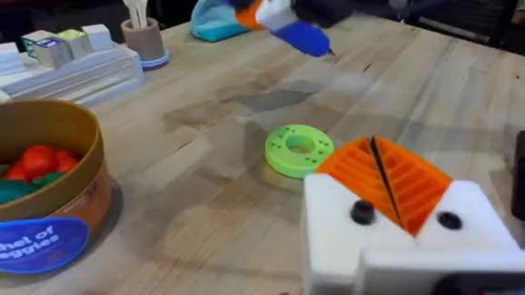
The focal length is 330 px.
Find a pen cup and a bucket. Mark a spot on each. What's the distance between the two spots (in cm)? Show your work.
Pen cup: pixel (143, 42), depth: about 55.1 cm
Bucket: pixel (53, 219), depth: about 24.5 cm
Offset across the image: about 22.7 cm
Depth offset = 55.1 - 24.5 = 30.6 cm
Total distance = sqrt(offset across the image^2 + depth offset^2) = sqrt(22.7^2 + 30.6^2) = 38.1 cm
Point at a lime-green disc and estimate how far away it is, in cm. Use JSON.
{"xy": [300, 148], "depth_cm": 44.1}
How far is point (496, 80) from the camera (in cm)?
67.9
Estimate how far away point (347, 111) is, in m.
0.530
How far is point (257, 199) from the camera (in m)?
0.368
